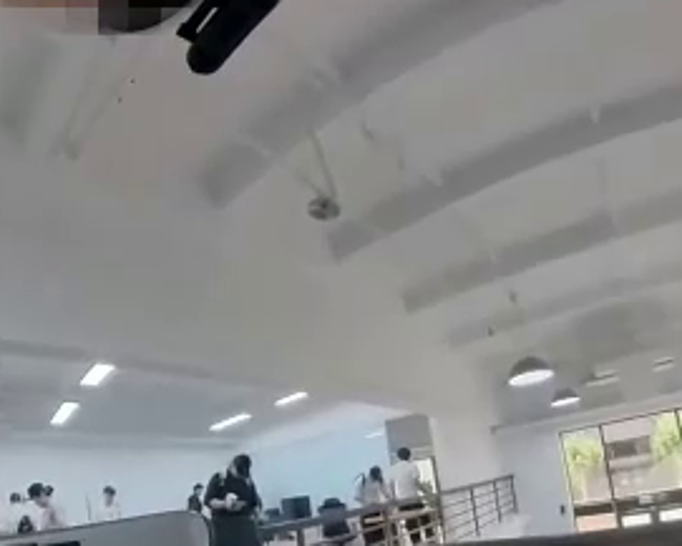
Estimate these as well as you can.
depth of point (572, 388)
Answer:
550 centimeters
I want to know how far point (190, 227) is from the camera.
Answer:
319 centimeters
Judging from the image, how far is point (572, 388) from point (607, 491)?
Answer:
202 centimeters
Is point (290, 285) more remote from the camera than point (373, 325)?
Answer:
no
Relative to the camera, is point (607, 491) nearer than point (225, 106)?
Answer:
no
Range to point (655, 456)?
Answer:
455 centimeters
